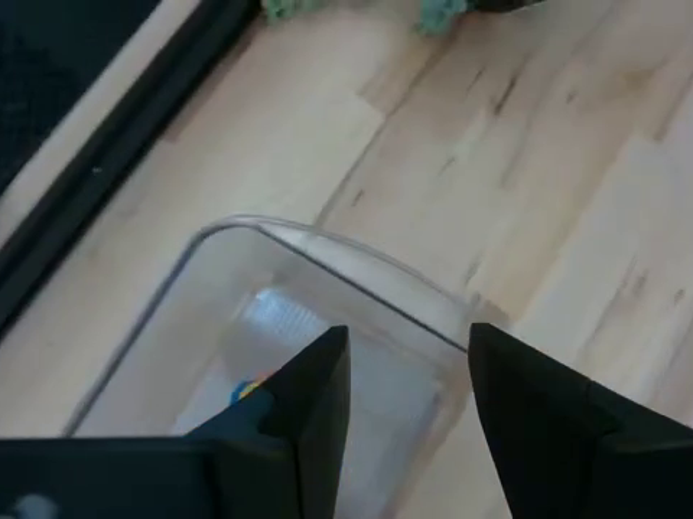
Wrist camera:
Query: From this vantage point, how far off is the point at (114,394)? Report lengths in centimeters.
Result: 24.4
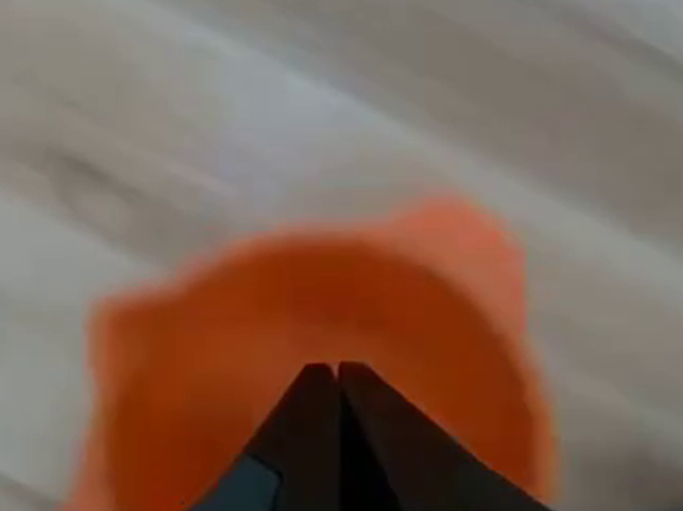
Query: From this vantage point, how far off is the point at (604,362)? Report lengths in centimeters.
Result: 13.1
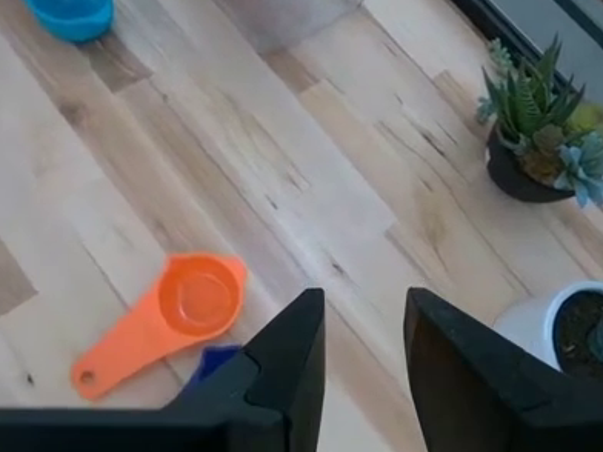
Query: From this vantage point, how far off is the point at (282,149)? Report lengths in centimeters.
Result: 43.6
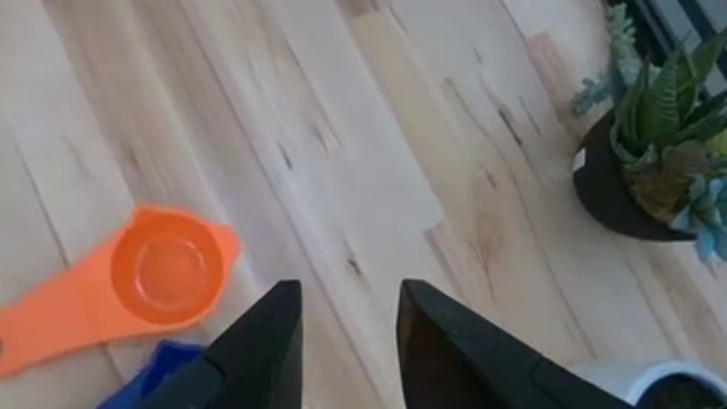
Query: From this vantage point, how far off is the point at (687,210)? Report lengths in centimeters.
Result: 36.5
